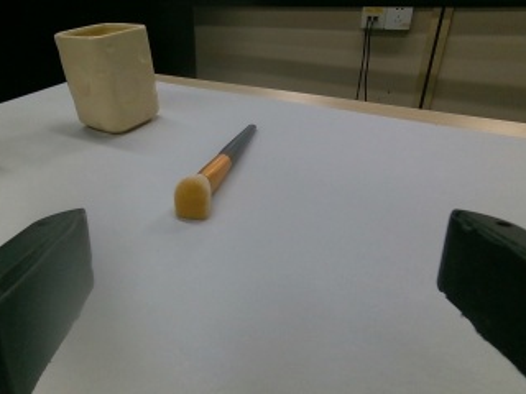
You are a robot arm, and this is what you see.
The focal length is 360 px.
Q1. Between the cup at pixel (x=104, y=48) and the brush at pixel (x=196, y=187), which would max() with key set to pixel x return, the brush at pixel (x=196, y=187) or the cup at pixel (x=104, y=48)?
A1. The brush

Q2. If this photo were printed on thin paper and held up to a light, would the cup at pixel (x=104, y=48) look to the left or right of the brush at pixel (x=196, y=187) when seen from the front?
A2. Left

